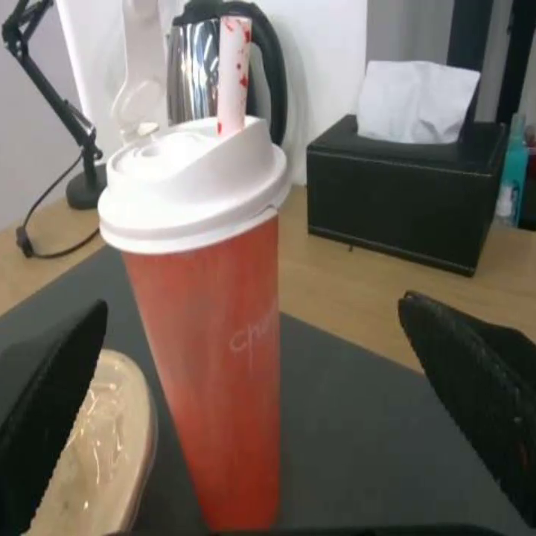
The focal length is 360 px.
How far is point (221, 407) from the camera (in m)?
0.179
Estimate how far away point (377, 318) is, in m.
0.372
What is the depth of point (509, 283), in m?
0.382
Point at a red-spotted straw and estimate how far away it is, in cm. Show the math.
Location: (234, 71)
Edge pixels: (218, 75), (247, 76)
Size in pixels = √((247 − 218)² + (76 − 75)²) = 29 px
Real size ≈ 1.1 cm
Distance = focal length × real size / size in pixels = 360 × 1.1 / 29 = 13.7 cm
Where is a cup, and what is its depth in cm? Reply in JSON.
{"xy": [214, 357], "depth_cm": 16.4}
